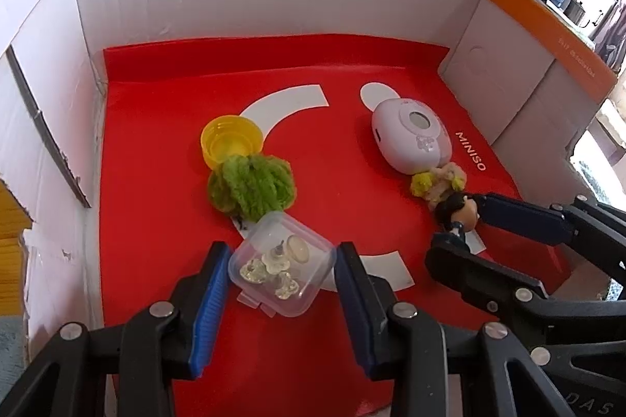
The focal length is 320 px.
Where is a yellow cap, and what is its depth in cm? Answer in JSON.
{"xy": [231, 140], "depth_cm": 14.9}
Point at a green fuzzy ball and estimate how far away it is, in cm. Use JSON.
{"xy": [254, 187], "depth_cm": 12.5}
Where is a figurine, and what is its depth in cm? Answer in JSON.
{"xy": [458, 218], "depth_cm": 14.3}
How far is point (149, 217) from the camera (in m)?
0.133
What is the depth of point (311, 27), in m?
0.188
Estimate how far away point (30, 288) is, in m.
0.066
